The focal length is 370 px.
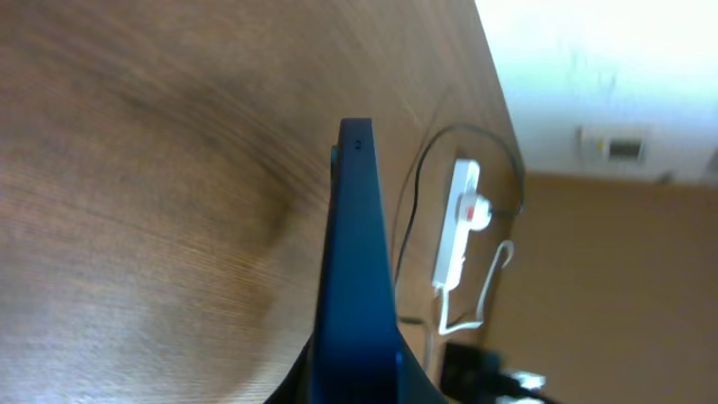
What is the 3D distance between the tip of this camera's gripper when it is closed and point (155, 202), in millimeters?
176

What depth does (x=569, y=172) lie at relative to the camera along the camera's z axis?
95.0cm

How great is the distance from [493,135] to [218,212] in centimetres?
61.6

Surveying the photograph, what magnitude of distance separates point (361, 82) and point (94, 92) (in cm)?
23.4

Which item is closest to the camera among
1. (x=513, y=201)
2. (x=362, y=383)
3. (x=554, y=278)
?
(x=362, y=383)

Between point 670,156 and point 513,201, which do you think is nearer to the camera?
point 670,156

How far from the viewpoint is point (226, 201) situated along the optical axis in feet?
0.842

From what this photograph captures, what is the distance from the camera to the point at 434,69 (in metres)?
0.486

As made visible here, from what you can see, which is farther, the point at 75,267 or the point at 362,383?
the point at 75,267

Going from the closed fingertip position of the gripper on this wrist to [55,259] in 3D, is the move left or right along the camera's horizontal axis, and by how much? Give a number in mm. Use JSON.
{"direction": "left", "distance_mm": 152}

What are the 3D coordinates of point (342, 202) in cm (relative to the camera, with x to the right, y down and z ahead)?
(-0.5, 0.0, 9.8)

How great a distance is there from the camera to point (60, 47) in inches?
6.78

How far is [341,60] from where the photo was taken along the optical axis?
0.336 metres

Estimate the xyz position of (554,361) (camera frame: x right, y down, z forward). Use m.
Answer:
(0.439, 0.358, 0.813)

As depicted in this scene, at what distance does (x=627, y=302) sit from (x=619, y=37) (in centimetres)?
56.2

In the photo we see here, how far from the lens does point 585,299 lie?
2.724ft

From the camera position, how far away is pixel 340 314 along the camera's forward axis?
0.072 meters

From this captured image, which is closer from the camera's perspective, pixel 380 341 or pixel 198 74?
pixel 380 341

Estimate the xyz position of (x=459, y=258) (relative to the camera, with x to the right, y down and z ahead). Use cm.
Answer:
(16.1, 9.0, 58.8)

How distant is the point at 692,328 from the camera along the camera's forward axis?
0.720 meters

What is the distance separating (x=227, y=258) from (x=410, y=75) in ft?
0.993

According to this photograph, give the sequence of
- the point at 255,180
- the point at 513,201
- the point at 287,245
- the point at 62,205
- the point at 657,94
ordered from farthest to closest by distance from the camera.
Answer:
the point at 513,201 > the point at 657,94 > the point at 287,245 > the point at 255,180 > the point at 62,205

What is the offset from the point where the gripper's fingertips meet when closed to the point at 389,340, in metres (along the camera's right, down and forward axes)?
(0.007, -0.006, -0.023)

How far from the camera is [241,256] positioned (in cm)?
27.4

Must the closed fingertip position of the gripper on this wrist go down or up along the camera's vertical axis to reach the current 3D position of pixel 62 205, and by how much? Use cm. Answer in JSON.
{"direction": "up", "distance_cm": 3.2}

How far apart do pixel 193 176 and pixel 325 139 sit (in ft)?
0.432

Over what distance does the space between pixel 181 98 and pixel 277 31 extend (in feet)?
0.312
